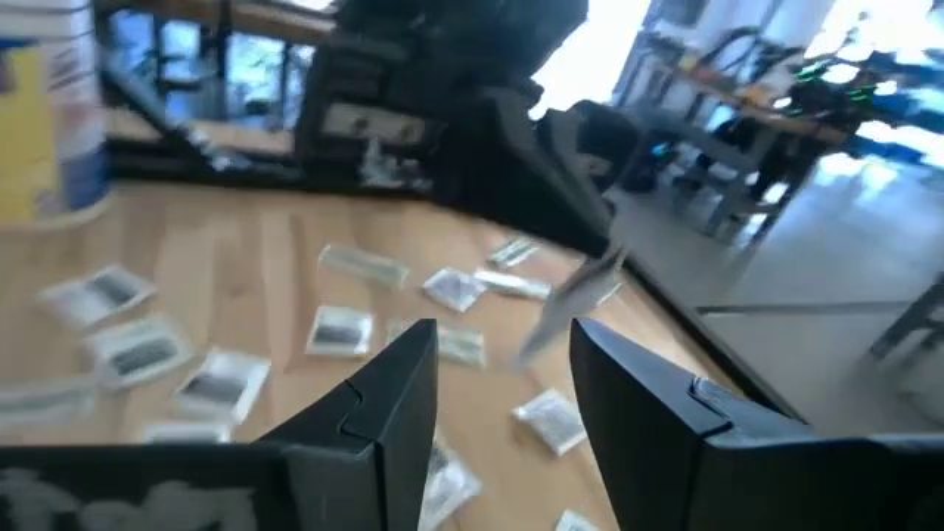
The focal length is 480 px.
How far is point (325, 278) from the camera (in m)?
0.463
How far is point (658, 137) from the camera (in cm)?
348.2
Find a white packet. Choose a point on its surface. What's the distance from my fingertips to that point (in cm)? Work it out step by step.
Where the fingertips would meet: pixel (516, 343), depth ≈ 10.9 cm
White packet: pixel (549, 413), depth ≈ 39.7 cm
Forward = object depth − fingertip depth = 39.7 − 10.9 = 28.8 cm
Right of the fingertips ≈ 5.5 cm
Down from the fingertips ≈ 10.8 cm
Distance = √(forward² + right² + down²) = √(28.8² + 5.5² + 10.8²) = 31.2 cm
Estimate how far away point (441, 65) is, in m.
0.217
